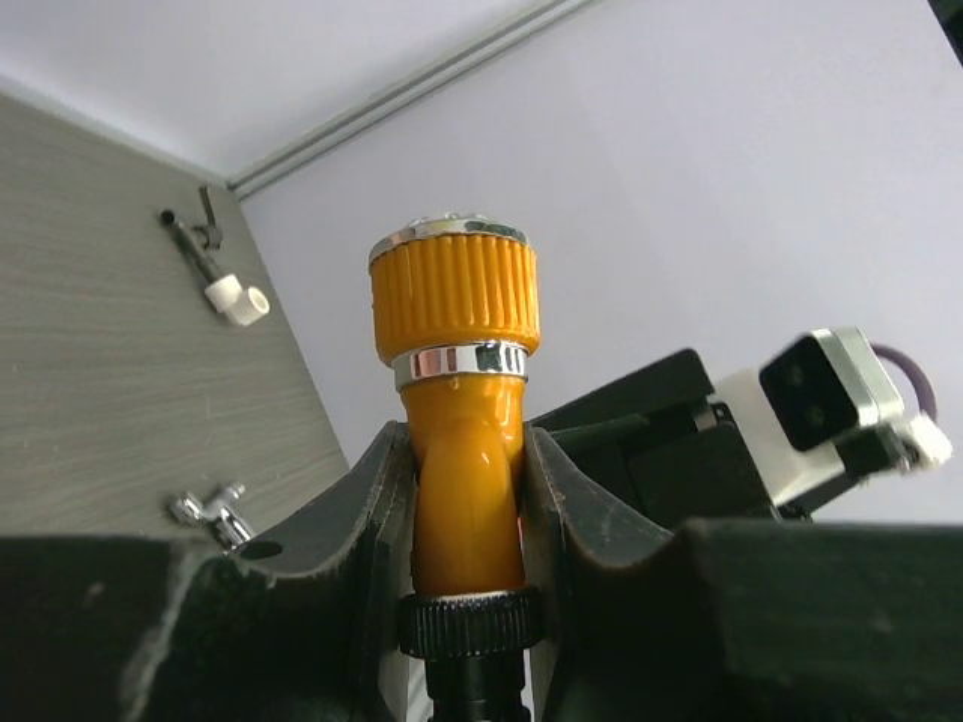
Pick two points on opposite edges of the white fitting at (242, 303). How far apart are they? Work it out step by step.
Actual span ≈ 6.0 cm
Opposite edges: (216, 283), (260, 317)
Span in pixels = √((260 - 216)² + (317 - 283)²) = 56 px
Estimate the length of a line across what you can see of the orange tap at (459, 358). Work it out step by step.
Actual span ≈ 7.7 cm
Opposite edges: (449, 215), (476, 592)
Span in pixels = √((476 - 449)² + (592 - 215)²) = 378 px
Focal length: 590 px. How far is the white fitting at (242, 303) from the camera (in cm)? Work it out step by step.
Depth = focal length · actual span / span in pixels = 590 · 6.0 / 56 = 63.2 cm
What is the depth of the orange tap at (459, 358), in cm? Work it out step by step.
Depth = focal length · actual span / span in pixels = 590 · 7.7 / 378 = 12.0 cm
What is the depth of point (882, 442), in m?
0.22
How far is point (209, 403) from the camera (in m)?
0.60
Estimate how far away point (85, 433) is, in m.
0.45
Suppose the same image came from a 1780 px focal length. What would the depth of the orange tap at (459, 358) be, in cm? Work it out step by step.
Depth = focal length · actual span / span in pixels = 1780 · 7.7 / 378 = 36.3 cm
